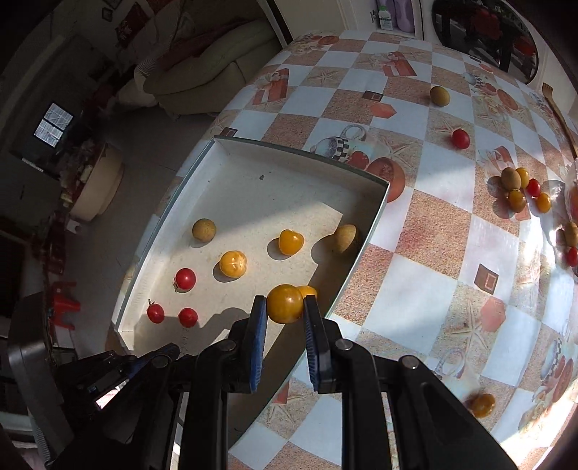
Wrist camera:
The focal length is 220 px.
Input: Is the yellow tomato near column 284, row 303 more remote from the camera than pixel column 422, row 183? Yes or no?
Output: No.
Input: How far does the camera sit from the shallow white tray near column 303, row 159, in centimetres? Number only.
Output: 20
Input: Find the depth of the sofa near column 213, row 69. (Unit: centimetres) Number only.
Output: 70
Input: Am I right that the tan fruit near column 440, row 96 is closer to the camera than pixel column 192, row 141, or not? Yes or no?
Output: Yes.
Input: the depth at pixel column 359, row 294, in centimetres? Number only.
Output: 17
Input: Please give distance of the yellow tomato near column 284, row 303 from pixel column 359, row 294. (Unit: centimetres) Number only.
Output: 9
